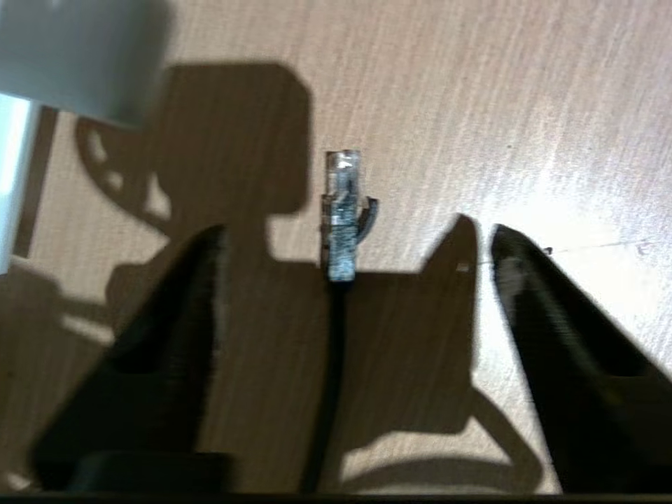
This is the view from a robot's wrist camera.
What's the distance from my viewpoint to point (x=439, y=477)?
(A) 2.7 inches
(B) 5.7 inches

B

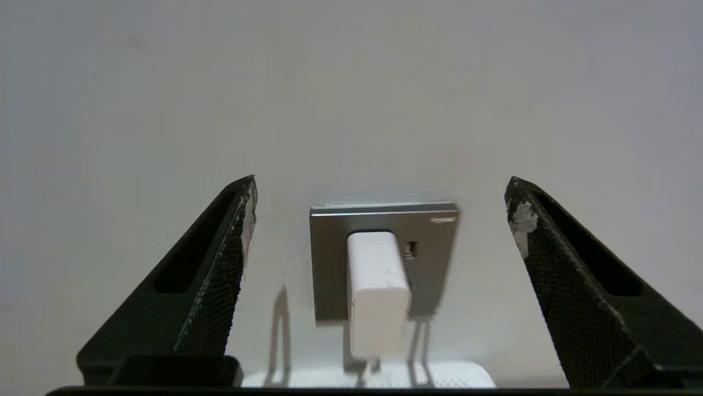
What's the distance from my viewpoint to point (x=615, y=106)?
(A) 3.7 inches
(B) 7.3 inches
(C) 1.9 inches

B

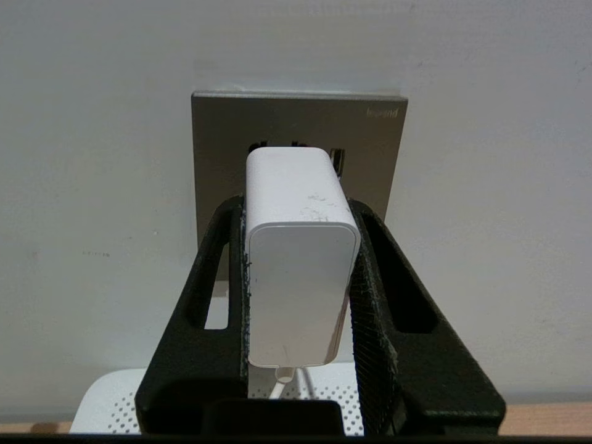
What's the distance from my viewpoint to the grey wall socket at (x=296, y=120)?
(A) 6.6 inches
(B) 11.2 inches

A

